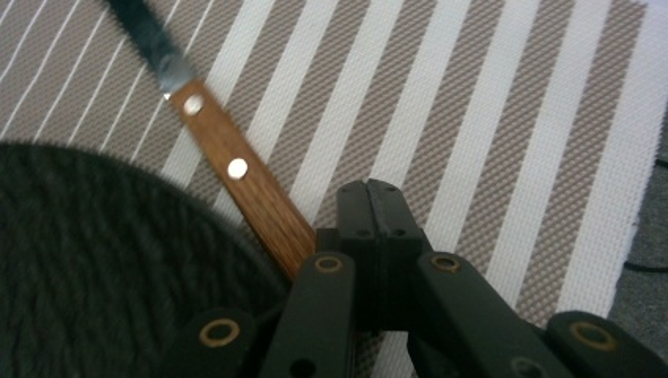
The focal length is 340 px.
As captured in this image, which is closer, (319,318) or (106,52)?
(319,318)

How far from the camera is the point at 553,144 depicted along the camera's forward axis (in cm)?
11.1

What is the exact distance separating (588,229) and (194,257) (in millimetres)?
119

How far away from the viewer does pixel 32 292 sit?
0.10 meters

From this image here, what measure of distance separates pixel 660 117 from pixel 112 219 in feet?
0.57

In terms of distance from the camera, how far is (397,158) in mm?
114

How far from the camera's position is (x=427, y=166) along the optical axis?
0.369 feet

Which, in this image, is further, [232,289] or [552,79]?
[552,79]

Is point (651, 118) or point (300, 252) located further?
point (651, 118)

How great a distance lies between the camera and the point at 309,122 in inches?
4.64

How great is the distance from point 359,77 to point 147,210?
0.08 meters

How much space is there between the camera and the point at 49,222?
0.10 m

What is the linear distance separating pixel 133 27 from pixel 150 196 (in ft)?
0.25

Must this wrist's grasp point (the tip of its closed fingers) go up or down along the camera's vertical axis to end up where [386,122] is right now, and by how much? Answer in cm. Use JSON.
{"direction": "up", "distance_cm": 2.9}

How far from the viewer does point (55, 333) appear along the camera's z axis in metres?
0.10

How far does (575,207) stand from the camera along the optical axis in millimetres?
108

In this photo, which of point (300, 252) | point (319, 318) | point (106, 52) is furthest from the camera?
point (106, 52)

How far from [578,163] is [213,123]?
4.67 inches

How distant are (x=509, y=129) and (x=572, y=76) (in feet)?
0.10

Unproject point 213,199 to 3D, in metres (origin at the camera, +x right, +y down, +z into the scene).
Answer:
(-0.040, 0.004, 0.116)

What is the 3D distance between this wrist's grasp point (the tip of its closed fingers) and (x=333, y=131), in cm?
2.8

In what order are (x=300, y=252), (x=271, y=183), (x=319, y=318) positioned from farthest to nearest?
1. (x=271, y=183)
2. (x=300, y=252)
3. (x=319, y=318)

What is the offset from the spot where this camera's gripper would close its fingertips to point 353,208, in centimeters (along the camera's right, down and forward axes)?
(-0.4, -0.2, -2.9)

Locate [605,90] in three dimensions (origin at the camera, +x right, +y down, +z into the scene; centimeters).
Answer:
(9.1, -3.3, 11.3)

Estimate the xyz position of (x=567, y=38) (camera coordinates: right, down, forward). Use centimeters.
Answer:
(8.1, -5.2, 11.7)

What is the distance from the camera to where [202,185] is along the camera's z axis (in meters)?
0.12

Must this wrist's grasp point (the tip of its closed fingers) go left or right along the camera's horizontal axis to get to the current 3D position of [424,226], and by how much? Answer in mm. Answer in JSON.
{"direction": "right", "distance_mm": 20}
